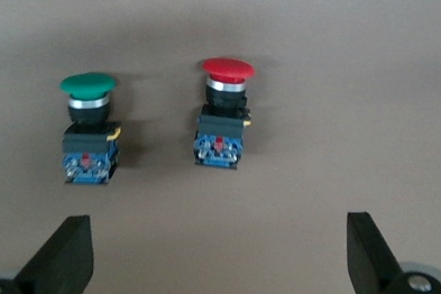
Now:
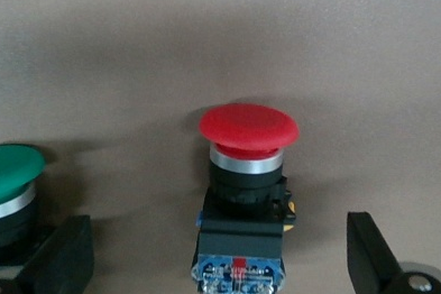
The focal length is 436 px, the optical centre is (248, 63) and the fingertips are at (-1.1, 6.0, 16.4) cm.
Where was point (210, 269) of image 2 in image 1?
[203, 143]
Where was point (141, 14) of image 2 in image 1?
[172, 6]
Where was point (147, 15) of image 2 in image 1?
[175, 7]
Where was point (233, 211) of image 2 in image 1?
[217, 111]
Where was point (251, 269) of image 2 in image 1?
[225, 144]
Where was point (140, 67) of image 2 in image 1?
[169, 36]
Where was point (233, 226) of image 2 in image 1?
[217, 119]
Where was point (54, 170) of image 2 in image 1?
[118, 89]
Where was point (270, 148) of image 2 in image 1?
[238, 78]
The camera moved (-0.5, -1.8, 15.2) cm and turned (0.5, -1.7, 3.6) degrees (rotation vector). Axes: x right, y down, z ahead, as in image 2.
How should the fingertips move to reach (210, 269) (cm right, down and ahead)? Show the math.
Match in image 1: (203, 143)
Lens distortion: small
Without the rotation = (203, 143) rotated by (-0.5, 1.7, -3.6) degrees = (221, 149)
Parallax in y = 149 - 269 = -120 px
Pixels from centre = 149 - 63 = 86 px
Depth = (focal length · move down - pixels from centre · move ahead) / parallax = (436 · (-1.8) - 86 · 15.2) / (-120) = (-784.8 - 1307.2) / (-120) = -2092 / (-120) = 17.4 cm
Right of the camera = (x - centre x) · depth / focal length = (210 - 248) · 17.4 / 436 = -1.5 cm
Down from the camera = (y - centre y) · depth / focal length = (269 - 63) · 17.4 / 436 = 8.2 cm
Offset = (right, down, depth) - fingertips = (-1.5, 8.2, 17.4) - (-1.1, 6.0, 16.4) = (-0.4, 2.2, 1.0) cm
Would the fingertips close on that exact spot? no
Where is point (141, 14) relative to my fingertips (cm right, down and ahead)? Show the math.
Match in image 1: (172, 6)
Lens distortion: small
Without the rotation = (172, 6) rotated by (-0.5, 1.7, -3.6) degrees = (182, 15)
Parallax in x = 182 - 141 = 41 px
Pixels from centre = 182 - 248 = -66 px
Depth = (focal length · move right - pixels from centre · move ahead) / parallax = (436 · (-0.5) - (-66) · 15.2) / 41 = (-218 - (-1003.2)) / 41 = 785.2 / 41 = 19.2 cm
Right of the camera = (x - centre x) · depth / focal length = (141 - 248) · 19.2 / 436 = -4.7 cm
Down from the camera = (y - centre y) · depth / focal length = (14 - 63) · 19.2 / 436 = -2.2 cm
Offset = (right, down, depth) - fingertips = (-4.7, -2.2, 19.2) - (-1.1, 6.0, 16.4) = (-3.6, -8.2, 2.8) cm
Would the fingertips close on that exact spot? no
